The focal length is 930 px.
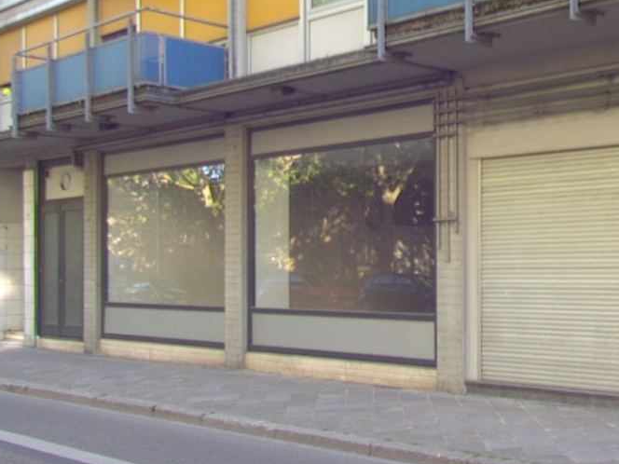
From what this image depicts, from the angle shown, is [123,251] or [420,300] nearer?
[123,251]

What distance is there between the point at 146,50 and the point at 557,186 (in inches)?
235

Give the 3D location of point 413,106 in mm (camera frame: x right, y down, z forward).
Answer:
(1253, -1441, 10984)

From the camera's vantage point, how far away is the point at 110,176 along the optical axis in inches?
640

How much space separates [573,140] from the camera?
934 cm

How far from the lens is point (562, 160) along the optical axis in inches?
373

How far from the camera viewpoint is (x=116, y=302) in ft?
54.1

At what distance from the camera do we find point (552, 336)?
9500mm

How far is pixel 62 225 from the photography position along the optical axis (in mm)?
17320

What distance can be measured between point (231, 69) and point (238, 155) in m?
1.19

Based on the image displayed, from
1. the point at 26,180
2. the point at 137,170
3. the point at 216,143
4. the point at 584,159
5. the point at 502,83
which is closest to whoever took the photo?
the point at 584,159

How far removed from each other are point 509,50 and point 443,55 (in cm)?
69

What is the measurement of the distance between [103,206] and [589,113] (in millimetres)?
9526

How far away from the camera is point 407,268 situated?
70.4 feet

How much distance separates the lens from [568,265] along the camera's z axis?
9.36m

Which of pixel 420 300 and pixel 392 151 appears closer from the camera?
pixel 392 151

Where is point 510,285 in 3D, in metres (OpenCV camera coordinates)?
(2.19, 0.57, 9.93)

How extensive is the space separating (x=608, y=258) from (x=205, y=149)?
6977 millimetres

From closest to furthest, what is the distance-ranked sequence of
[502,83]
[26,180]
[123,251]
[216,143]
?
[502,83] < [216,143] < [123,251] < [26,180]

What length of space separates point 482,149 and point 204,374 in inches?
209

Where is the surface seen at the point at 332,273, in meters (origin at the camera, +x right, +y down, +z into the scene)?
(0.54, 0.87, 19.86)

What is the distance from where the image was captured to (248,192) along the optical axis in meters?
13.3

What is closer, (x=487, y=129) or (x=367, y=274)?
(x=487, y=129)
